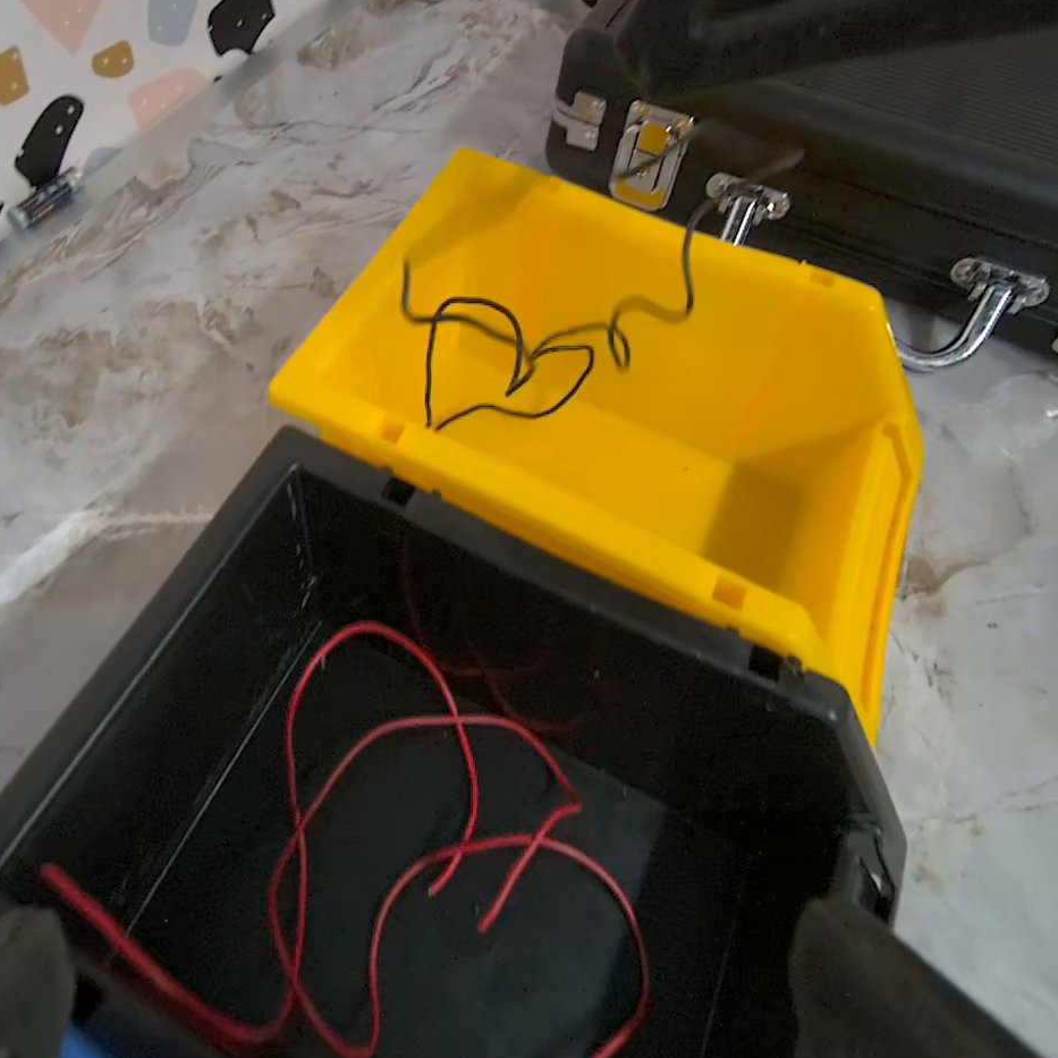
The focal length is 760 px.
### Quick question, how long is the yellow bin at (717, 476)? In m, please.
about 0.183m

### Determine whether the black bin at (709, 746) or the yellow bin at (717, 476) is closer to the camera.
the black bin

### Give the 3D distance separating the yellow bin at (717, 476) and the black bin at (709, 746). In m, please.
about 0.118m

